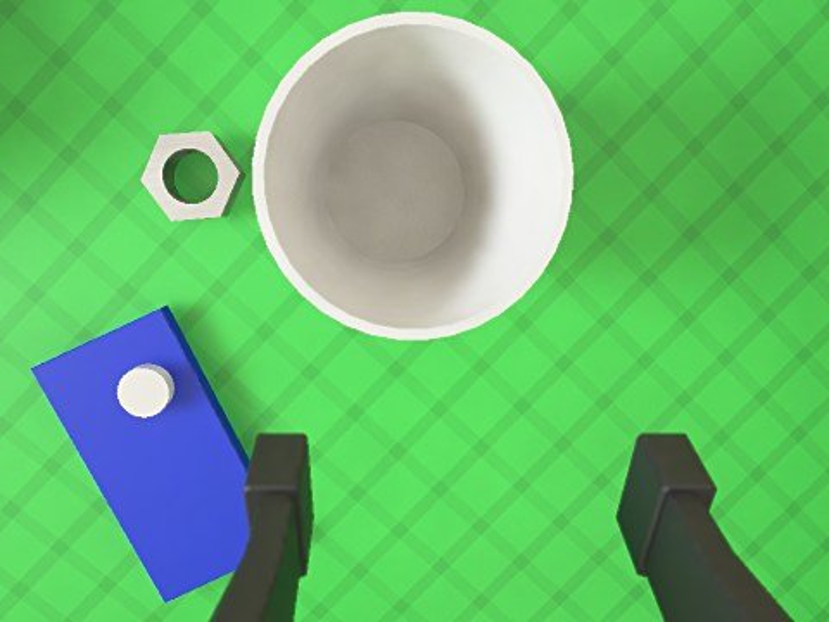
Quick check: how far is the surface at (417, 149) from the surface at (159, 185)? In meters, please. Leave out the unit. 0.10
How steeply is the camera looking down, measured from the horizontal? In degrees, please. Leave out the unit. 80
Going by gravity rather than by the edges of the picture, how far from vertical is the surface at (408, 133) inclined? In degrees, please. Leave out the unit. 89
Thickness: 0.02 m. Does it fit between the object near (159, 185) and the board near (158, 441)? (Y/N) Y.
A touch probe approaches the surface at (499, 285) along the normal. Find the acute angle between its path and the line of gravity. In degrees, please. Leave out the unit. 81
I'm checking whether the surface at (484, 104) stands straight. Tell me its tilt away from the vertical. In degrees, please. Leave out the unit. 9
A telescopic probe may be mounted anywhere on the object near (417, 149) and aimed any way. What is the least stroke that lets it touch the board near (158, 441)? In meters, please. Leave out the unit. 0.07
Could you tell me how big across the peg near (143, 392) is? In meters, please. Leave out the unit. 0.02
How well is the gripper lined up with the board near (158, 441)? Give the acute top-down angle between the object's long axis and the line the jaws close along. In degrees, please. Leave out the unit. 65
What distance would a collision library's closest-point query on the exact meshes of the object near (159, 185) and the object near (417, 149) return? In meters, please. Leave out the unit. 0.03
